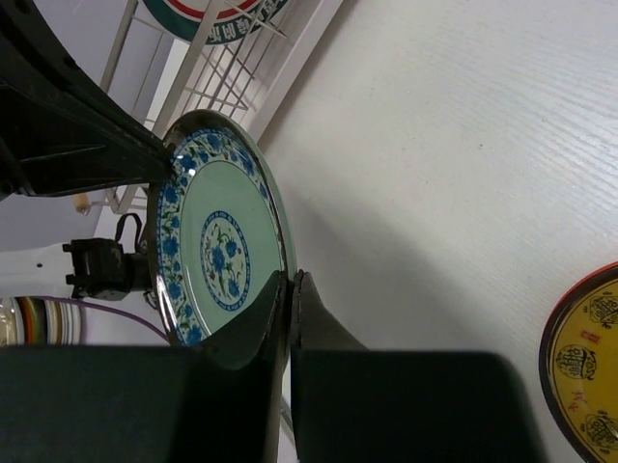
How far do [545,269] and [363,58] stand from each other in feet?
0.873

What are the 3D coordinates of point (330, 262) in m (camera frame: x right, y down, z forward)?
(0.023, 0.027, 0.407)

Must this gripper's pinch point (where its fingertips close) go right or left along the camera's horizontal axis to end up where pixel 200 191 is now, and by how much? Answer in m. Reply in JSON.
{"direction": "left", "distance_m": 0.054}

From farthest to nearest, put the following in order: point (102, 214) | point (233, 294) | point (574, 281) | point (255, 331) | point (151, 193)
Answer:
1. point (102, 214)
2. point (574, 281)
3. point (151, 193)
4. point (233, 294)
5. point (255, 331)

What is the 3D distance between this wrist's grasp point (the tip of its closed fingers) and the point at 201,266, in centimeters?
9.1

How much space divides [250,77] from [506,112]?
319 millimetres

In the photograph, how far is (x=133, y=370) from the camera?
3.2 centimetres

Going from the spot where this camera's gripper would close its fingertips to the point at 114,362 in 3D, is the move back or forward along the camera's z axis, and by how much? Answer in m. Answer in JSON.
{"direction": "back", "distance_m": 0.116}

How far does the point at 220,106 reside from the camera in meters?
0.531

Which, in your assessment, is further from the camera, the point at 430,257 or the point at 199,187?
the point at 430,257

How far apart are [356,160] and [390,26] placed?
134 millimetres

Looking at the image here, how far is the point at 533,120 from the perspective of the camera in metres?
0.284

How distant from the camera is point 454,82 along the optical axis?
0.326 metres

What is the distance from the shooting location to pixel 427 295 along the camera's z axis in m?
0.334

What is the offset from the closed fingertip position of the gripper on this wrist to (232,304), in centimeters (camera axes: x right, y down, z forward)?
(-3.6, 2.0, 5.7)

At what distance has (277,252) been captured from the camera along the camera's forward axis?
0.549 feet

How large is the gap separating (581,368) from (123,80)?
30.77 inches

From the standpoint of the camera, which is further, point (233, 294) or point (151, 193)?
point (151, 193)

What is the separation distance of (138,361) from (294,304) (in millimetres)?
76

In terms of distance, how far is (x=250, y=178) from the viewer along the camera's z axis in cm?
17.7

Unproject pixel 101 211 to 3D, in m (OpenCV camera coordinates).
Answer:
(-0.463, -0.057, 0.838)

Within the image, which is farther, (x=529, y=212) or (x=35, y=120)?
(x=529, y=212)

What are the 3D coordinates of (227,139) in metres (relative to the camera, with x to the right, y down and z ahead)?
(-0.039, -0.047, 0.181)

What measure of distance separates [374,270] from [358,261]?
0.064 feet

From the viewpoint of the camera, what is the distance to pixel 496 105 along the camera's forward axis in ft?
0.990

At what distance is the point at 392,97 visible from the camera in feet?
1.200

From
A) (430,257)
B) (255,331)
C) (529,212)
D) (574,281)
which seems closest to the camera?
(255,331)
